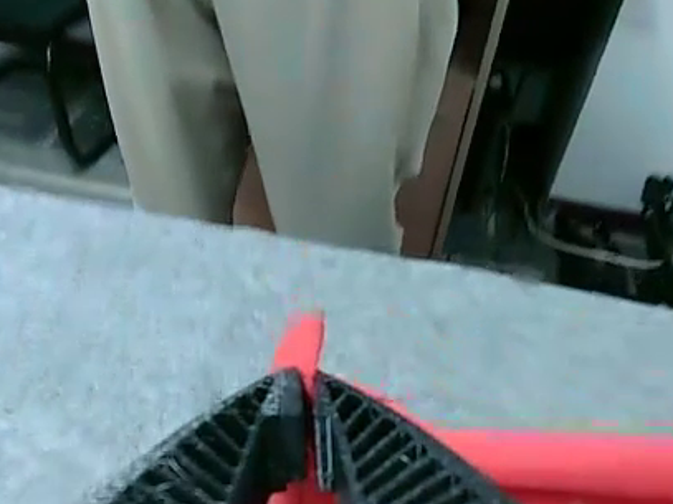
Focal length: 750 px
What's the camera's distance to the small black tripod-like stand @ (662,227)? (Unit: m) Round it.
The small black tripod-like stand @ (662,227) lies at roughly 1.35 m from the camera.

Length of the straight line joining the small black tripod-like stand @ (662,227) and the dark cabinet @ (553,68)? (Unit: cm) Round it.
The small black tripod-like stand @ (662,227) and the dark cabinet @ (553,68) are 36 cm apart.

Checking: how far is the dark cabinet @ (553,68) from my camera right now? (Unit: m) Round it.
The estimated depth of the dark cabinet @ (553,68) from the camera is 1.43 m.

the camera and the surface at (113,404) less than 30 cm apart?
No.

